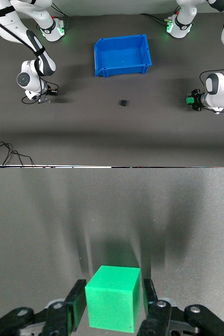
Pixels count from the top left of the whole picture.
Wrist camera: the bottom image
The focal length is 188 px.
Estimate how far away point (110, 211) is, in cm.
15.0
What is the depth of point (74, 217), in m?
0.16
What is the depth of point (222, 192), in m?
0.13
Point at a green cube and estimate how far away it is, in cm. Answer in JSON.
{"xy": [113, 298], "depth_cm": 12.9}
